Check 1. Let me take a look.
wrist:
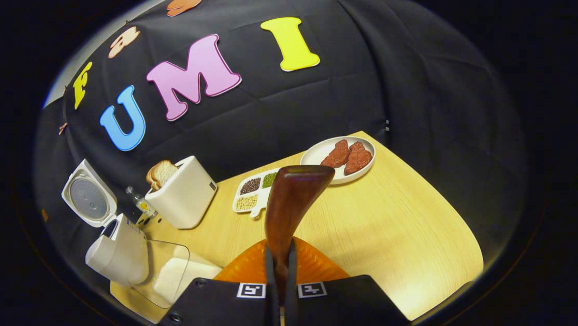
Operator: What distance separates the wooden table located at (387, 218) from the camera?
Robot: approximately 22.4 cm
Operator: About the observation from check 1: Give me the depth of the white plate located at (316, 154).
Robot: approximately 46.8 cm
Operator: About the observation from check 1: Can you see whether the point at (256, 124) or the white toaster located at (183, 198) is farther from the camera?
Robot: the point at (256, 124)
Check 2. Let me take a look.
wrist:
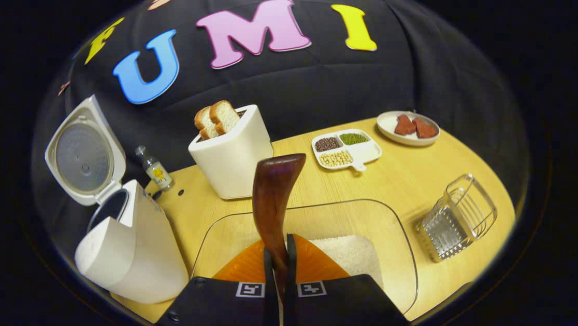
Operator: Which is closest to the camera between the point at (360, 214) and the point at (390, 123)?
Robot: the point at (360, 214)
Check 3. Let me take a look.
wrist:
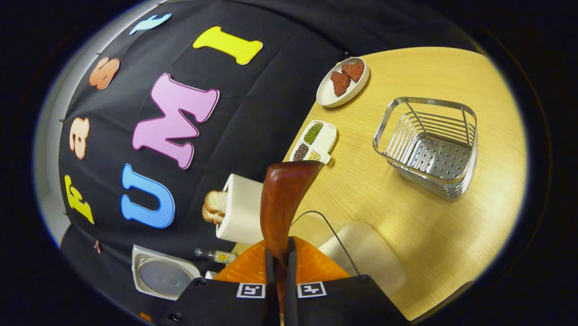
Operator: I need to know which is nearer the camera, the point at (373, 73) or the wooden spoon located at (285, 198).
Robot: the wooden spoon located at (285, 198)
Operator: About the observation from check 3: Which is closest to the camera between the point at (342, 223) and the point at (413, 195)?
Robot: the point at (413, 195)
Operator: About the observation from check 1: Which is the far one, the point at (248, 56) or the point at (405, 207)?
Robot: the point at (248, 56)
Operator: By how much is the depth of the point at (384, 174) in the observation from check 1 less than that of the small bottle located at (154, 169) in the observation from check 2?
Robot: 7.8 cm
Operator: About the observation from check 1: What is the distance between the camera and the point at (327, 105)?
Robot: approximately 60.3 cm
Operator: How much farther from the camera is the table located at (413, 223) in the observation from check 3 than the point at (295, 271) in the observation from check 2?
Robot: 7.1 cm
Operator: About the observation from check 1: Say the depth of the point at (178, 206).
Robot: approximately 35.6 cm
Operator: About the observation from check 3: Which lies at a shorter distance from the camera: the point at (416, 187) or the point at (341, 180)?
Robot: the point at (416, 187)
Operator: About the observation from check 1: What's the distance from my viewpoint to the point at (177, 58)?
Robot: approximately 40.3 cm
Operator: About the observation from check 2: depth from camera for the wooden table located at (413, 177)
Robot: approximately 26.6 cm
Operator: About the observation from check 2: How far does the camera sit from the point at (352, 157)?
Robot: approximately 35.9 cm
